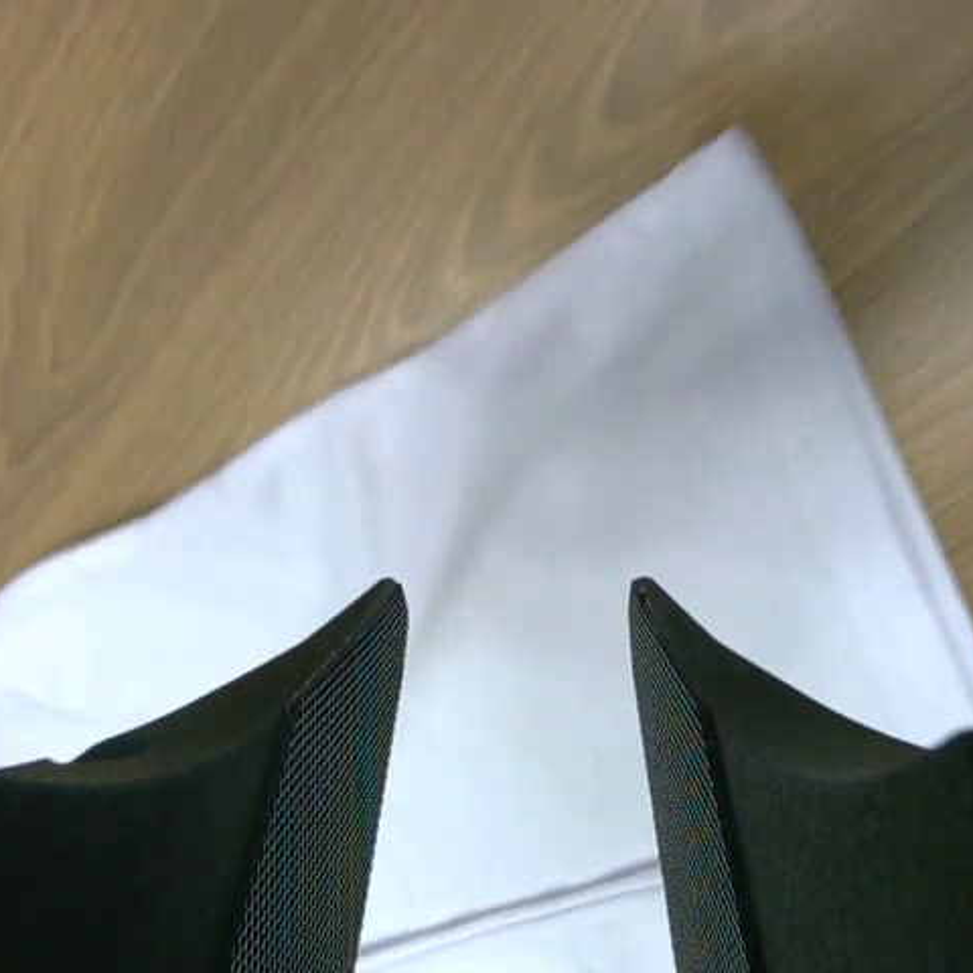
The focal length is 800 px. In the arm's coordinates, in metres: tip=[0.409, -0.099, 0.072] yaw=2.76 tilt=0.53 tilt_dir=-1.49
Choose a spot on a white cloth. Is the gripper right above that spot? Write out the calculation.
White cloth: pixel (657, 414)
Going straight down, the gripper lands at: (579, 480)
Offset right in the picture ≈ 0.019 m
Offset up in the picture ≈ 0.018 m
Picture right, in the arm's axes = (cos(yaw), sin(yaw)) = (cos(2.76), sin(2.76)) = (-0.928, 0.372)
Picture up, in the arm's axes = (-sin(yaw), cos(yaw)) = (-0.372, -0.928)
Move = offset right · picture right + offset up · picture up = 0.019 · (-0.928, 0.372) + 0.018 · (-0.372, -0.928) = (-0.024, -0.010) m
New position = tip + move = (0.409, -0.099) + (-0.024, -0.010) = (0.385, -0.109) m
Length of the move = √((-0.024)² + (-0.010)²) = 0.026 m
Lined up (within 0.02 m)? 0.026 ≥ 0.02, so no
